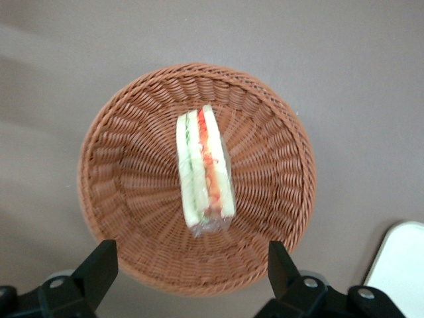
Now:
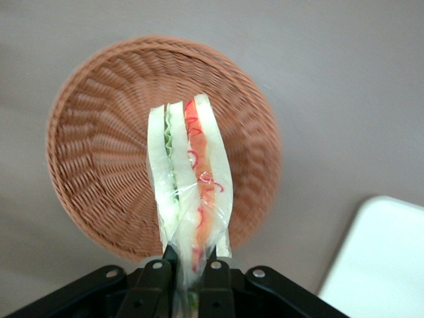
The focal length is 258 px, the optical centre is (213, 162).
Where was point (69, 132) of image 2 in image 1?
[101, 155]
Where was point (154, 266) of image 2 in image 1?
on the gripper
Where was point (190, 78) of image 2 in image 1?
[225, 105]
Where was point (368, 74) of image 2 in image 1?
[394, 104]
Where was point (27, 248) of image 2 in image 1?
[42, 275]
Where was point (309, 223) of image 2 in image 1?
[337, 249]
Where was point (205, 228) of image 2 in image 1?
moved
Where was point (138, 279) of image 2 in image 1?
on the gripper
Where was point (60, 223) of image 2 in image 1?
[80, 248]
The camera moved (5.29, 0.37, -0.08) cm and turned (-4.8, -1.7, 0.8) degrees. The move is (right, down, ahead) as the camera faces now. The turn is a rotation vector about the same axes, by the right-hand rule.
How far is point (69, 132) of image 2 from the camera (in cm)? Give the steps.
Same point in image 1: (101, 155)
Lens distortion: small
With the camera's turn undone = (101, 155) rotated by (4.8, 1.7, -0.8) degrees = (109, 135)
Disparity in x = 109 - 69 = 40 px
Pixels from centre = 109 - 213 = -104 px
Depth = (focal length * move right - pixels from centre * move ahead) / disparity = (258 * 5.29 - (-104) * (-0.08)) / 40 = (1364.82 - 8.32) / 40 = 1356.5 / 40 = 33.9 cm
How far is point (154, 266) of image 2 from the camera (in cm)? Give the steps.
Same point in image 1: it moves with the camera, so can't triangulate
Depth by eye ≈ 11.5 cm
